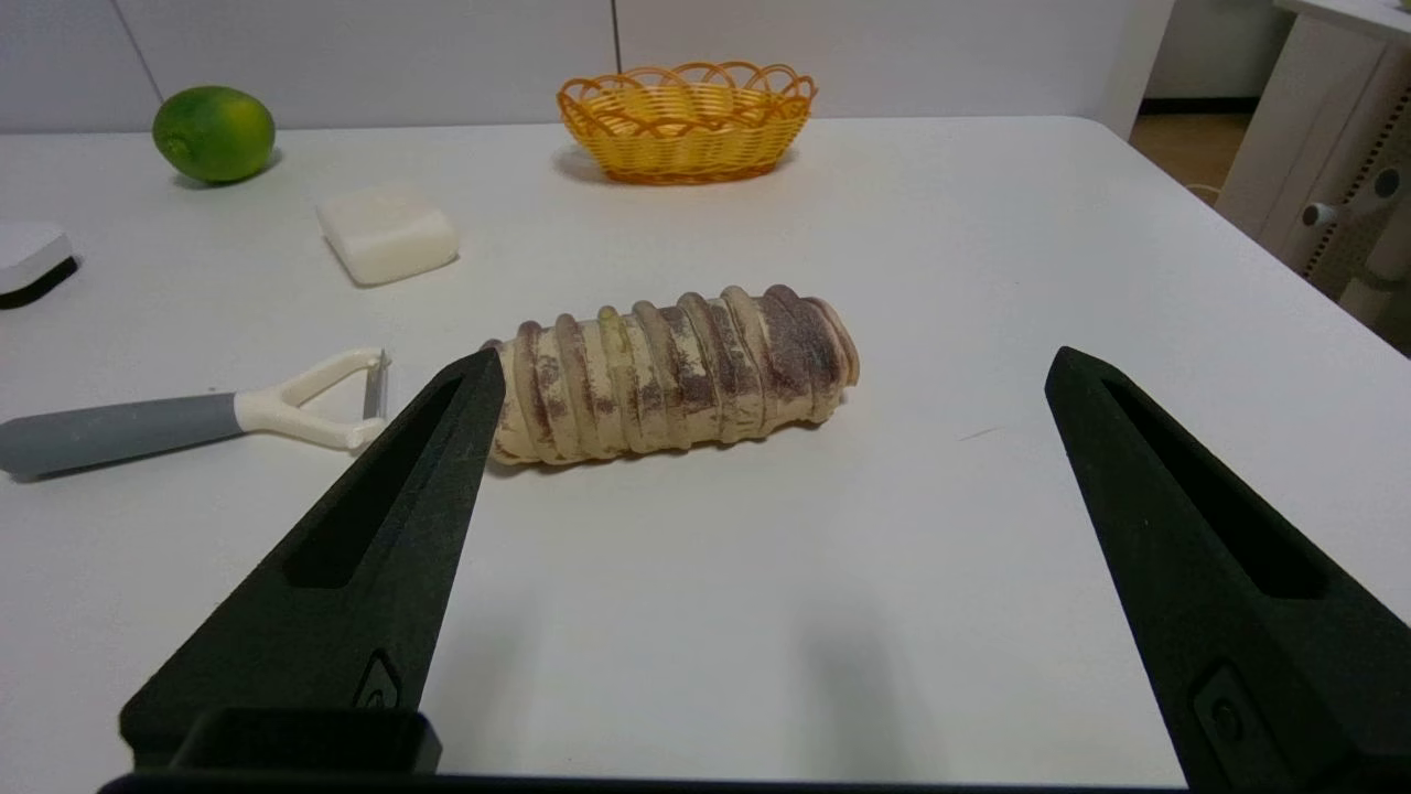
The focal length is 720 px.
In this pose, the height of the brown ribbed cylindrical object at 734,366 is 4.4 centimeters.
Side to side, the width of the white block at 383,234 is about 6.1 centimeters.
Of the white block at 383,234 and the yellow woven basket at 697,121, the yellow woven basket is taller.
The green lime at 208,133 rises 5.7 centimeters from the tabletop.
